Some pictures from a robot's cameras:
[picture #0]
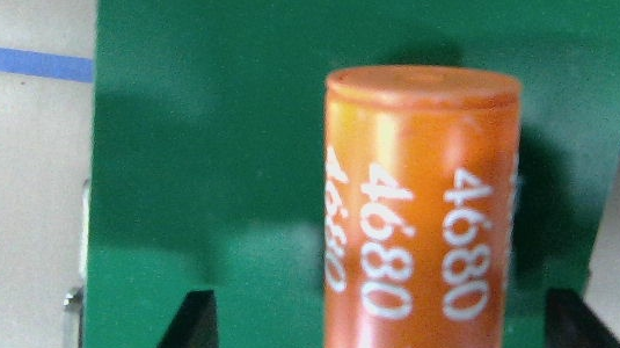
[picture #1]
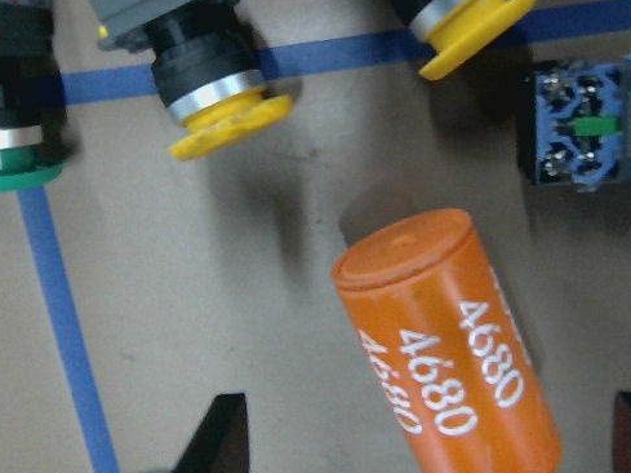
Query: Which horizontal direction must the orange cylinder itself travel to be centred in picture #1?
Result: left
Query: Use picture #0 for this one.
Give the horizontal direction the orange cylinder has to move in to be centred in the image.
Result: left
